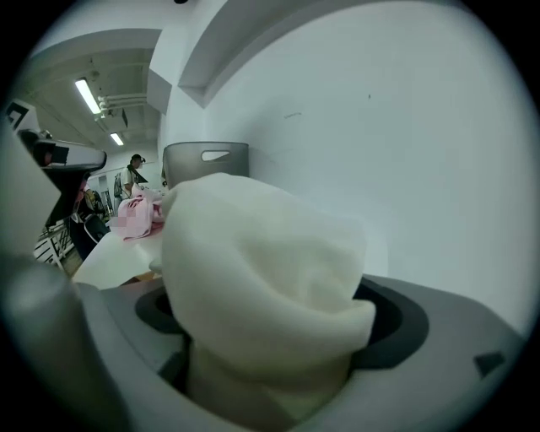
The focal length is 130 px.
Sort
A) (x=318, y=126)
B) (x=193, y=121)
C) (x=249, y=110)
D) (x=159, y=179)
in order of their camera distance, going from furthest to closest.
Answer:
(x=159, y=179), (x=193, y=121), (x=249, y=110), (x=318, y=126)

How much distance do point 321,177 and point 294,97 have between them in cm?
20.5

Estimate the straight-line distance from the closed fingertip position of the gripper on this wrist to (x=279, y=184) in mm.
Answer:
273

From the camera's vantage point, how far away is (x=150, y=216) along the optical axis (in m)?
0.328

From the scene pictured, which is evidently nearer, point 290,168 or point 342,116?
point 342,116

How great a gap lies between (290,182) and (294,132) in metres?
0.123

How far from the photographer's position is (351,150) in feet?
0.646

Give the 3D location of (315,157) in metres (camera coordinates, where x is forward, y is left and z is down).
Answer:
(0.252, -0.100, -0.124)

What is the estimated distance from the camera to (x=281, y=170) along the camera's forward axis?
1.066ft

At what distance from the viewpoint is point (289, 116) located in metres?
0.260

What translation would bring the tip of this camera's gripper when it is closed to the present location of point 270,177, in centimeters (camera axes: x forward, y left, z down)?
(25.2, -1.1, -16.0)

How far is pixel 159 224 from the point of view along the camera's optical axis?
0.379 meters

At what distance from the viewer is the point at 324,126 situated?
8.53 inches

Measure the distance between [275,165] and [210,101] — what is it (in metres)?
0.576

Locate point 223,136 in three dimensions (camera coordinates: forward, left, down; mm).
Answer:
(482, 198, -340)

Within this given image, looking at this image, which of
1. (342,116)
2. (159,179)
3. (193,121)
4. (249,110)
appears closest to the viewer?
(342,116)

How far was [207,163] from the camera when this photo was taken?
0.971ft

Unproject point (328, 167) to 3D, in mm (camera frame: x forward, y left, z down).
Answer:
(238, -122, -97)

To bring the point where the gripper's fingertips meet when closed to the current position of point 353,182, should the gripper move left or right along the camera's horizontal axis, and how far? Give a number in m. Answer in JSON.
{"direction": "right", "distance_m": 0.168}

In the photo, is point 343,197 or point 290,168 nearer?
point 343,197

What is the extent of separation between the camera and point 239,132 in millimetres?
403

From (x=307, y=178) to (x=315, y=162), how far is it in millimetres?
41

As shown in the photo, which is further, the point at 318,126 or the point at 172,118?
the point at 172,118

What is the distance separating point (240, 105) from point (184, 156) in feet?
0.954

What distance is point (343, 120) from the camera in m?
0.187

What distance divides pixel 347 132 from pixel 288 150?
0.458 feet
